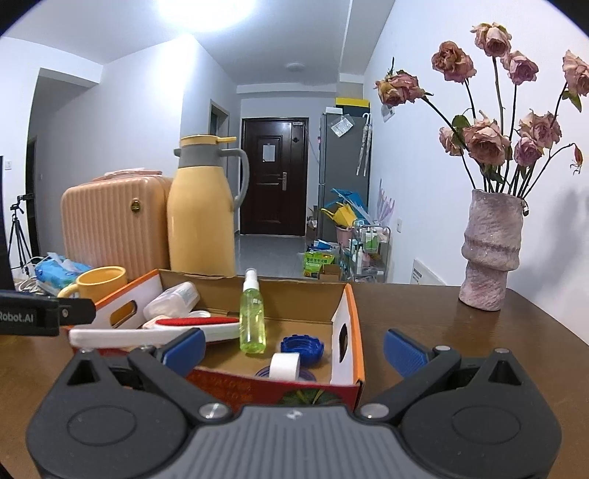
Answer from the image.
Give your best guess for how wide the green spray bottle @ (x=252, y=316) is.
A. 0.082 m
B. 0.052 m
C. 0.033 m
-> C. 0.033 m
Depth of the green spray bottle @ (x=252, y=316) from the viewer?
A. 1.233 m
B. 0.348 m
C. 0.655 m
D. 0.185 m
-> B. 0.348 m
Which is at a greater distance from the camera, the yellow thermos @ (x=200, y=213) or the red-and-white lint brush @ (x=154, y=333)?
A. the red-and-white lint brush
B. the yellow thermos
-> B. the yellow thermos
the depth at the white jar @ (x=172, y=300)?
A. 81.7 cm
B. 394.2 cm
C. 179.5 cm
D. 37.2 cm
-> D. 37.2 cm
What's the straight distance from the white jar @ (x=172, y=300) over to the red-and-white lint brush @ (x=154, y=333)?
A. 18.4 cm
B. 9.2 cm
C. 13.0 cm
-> C. 13.0 cm
